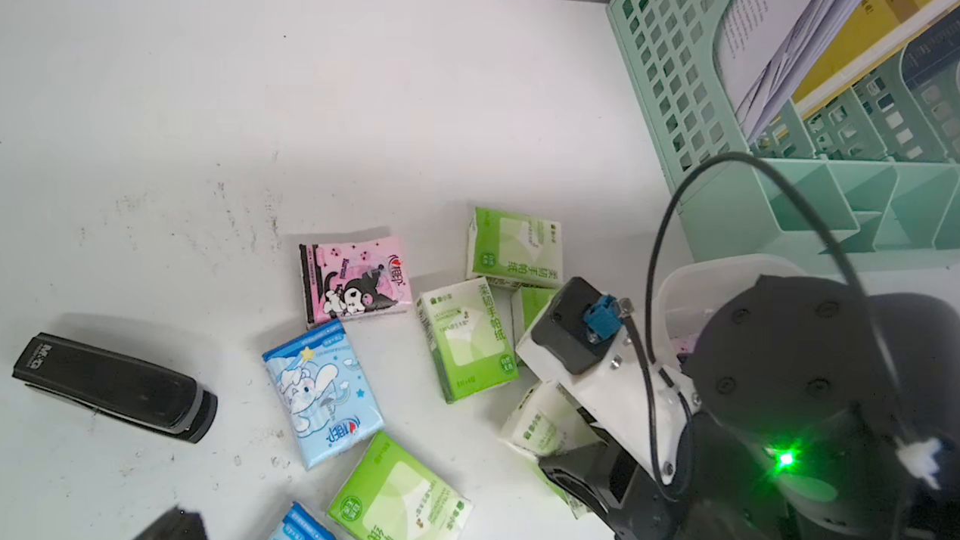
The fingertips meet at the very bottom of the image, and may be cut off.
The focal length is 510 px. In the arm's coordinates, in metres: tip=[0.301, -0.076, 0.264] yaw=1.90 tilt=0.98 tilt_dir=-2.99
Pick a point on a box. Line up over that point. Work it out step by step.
Box: at (395, 504)
Where the gripper would land: (349, 531)
Gap right in the picture ≈ 0.026 m
Gap up in the picture ≈ 0.013 m
Picture right, in the arm's axes = (cos(yaw), sin(yaw)) = (cos(1.90), sin(1.90)) = (-0.323, 0.946)
Picture up, in the arm's axes = (-sin(yaw), cos(yaw)) = (-0.946, -0.323)
Move = gap right × picture right + gap up × picture up = 0.026 × (-0.323, 0.946) + 0.013 × (-0.946, -0.323) = (-0.021, 0.020) m
New position = tip + move = (0.301, -0.076) + (-0.021, 0.020) = (0.280, -0.056) m
Distance to move = √((-0.021)² + 0.020²) = 0.029 m
Lined up already (within 0.02 m)? 0.029 ≥ 0.02, so no
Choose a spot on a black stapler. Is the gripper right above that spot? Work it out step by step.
Black stapler: at (128, 388)
Where the gripper would land: (349, 531)
Gap right in the picture ≈ -0.129 m
Gap up in the picture ≈ 0.066 m
Picture right, in the arm's axes = (cos(yaw), sin(yaw)) = (cos(1.90), sin(1.90)) = (-0.323, 0.946)
Picture up, in the arm's axes = (-sin(yaw), cos(yaw)) = (-0.946, -0.323)
Move = gap right × picture right + gap up × picture up = -0.129 × (-0.323, 0.946) + 0.066 × (-0.946, -0.323) = (-0.021, -0.143) m
New position = tip + move = (0.301, -0.076) + (-0.021, -0.143) = (0.280, -0.219) m
Distance to move = √((-0.021)² + (-0.143)²) = 0.145 m
Lined up (within 0.02 m)? 0.145 ≥ 0.02, so no
